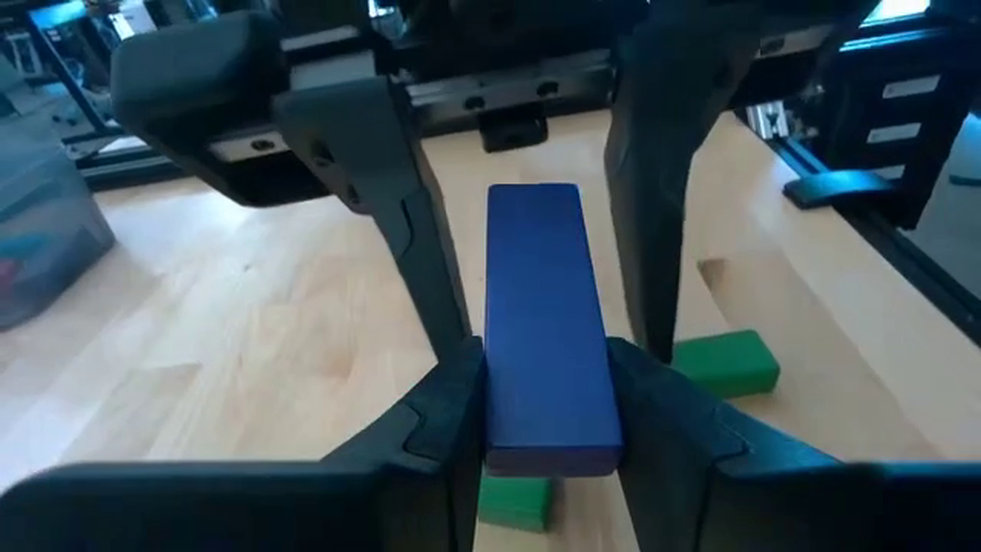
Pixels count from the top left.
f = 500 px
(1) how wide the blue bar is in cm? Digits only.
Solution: 2.4
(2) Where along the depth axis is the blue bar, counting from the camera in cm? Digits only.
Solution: 10.0
